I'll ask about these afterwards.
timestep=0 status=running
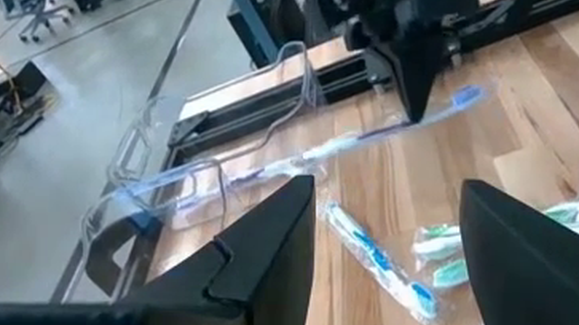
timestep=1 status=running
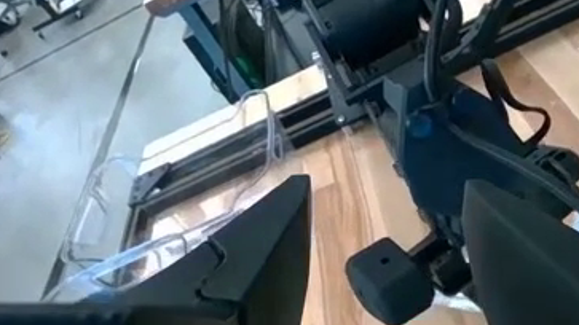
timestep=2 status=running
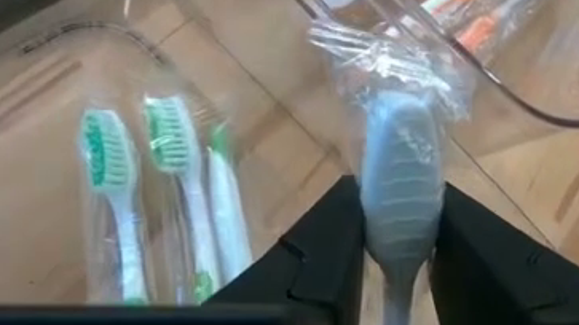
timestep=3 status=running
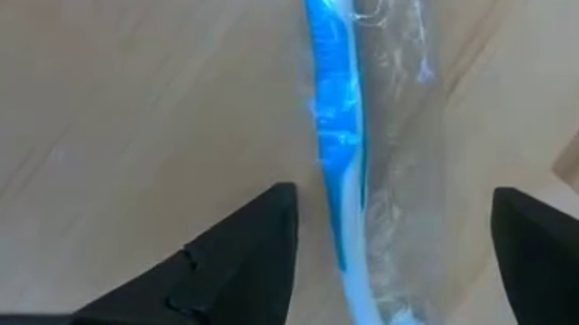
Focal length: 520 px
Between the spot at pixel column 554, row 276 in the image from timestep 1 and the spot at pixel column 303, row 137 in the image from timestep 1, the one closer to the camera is the spot at pixel column 554, row 276 in the image from timestep 1.
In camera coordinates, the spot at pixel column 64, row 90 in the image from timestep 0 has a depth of fourteen feet.
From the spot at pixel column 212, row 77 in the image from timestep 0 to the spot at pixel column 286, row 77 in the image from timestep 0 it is eight feet.
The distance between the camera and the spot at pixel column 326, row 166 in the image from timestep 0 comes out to two feet.
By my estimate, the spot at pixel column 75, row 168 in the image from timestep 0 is eleven feet from the camera.
